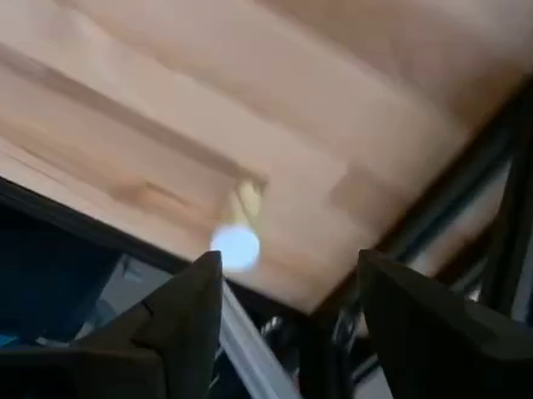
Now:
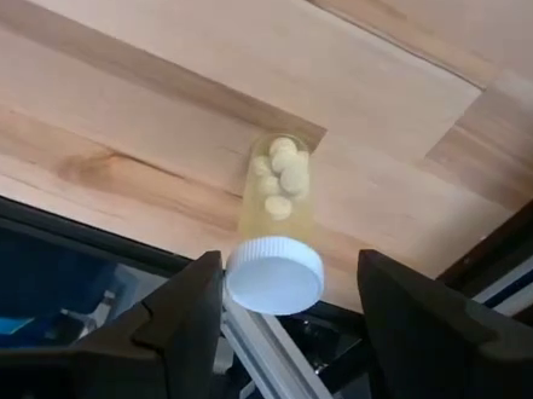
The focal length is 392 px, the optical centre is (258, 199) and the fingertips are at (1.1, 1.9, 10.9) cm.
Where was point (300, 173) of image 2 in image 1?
[255, 204]
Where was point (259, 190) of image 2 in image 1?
[232, 214]
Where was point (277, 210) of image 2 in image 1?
[242, 229]
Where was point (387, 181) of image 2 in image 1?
[305, 213]
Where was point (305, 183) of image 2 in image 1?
[258, 210]
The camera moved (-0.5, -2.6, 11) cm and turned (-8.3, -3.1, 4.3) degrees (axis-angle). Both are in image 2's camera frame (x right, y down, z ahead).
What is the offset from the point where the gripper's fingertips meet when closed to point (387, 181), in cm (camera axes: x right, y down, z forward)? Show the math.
In image 1: (305, 213)
Lens distortion: small
Corrected for the turn = (305, 213) rotated by (8.3, 3.1, -4.3) degrees = (326, 152)
Disparity in x = 326 − 387 = -61 px
Pixels from centre = 326 − 258 = 68 px
Depth = (focal length × move right − pixels from centre × move ahead) ÷ disparity = (392 × (-0.5) − 68 × 11) ÷ (-61) = (-196 − 748) ÷ (-61) = -944 ÷ (-61) = 15.5 cm
Right of the camera = (x − centre x) × depth ÷ focal length = (387 − 258) × 15.5 ÷ 392 = 5.1 cm
Down from the camera = (y − centre y) × depth ÷ focal length = (181 − 199) × 15.5 ÷ 392 = -0.7 cm
From the fingertips = (right, down, depth) − fingertips = (5.1, -0.7, 15.5) − (1.1, 1.9, 10.9) = (4.0, -2.6, 4.6) cm
Between the fingers? no
